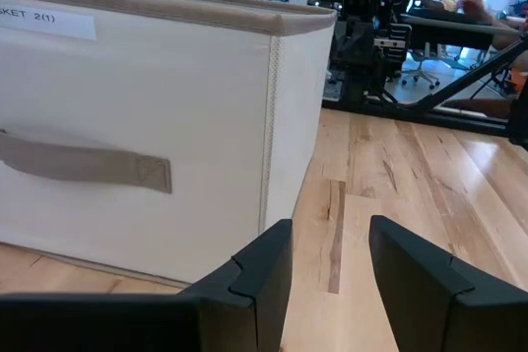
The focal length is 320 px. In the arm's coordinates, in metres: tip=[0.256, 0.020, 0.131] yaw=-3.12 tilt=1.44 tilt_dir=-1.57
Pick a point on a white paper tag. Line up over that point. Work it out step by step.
White paper tag: pixel (21, 17)
Spot straight below the gripper: below the picture
Offset right in the picture ≈ -0.176 m
Offset up in the picture ≈ 0.112 m
Picture right, in the arm's axes = (cos(yaw), sin(yaw)) = (cos(-3.12), sin(-3.12)) = (-1.000, -0.022)
Picture up, in the arm's axes = (-sin(yaw), cos(yaw)) = (0.022, -1.000)
Move = offset right × picture right + offset up × picture up = -0.176 × (-1.000, -0.022) + 0.112 × (0.022, -1.000) = (0.178, -0.108) m
Goal = tip + move = (0.256, 0.020) + (0.178, -0.108) = (0.434, -0.088) m
Distance to move = √(0.178² + (-0.108)²) = 0.208 m
Lined up already (within 0.02 m)? 0.208 ≥ 0.02, so no
